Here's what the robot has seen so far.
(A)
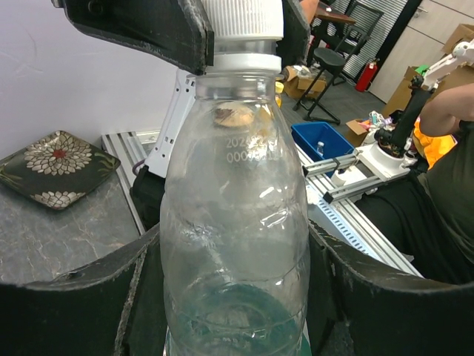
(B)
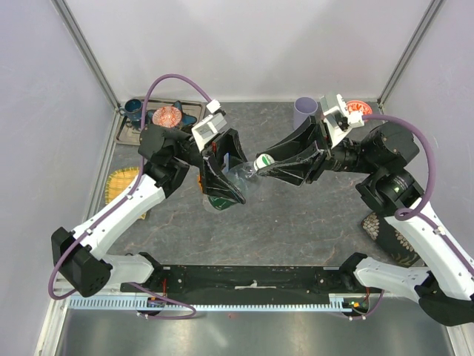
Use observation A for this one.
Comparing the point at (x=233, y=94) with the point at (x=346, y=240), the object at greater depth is the point at (x=346, y=240).
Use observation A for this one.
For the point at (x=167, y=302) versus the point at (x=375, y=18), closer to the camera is the point at (x=167, y=302).
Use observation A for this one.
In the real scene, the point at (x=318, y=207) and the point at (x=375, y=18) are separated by 3526 mm, point to point.
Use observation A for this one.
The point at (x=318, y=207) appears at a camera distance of 802 mm.
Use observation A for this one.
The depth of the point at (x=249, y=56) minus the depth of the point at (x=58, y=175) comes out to -551 mm.
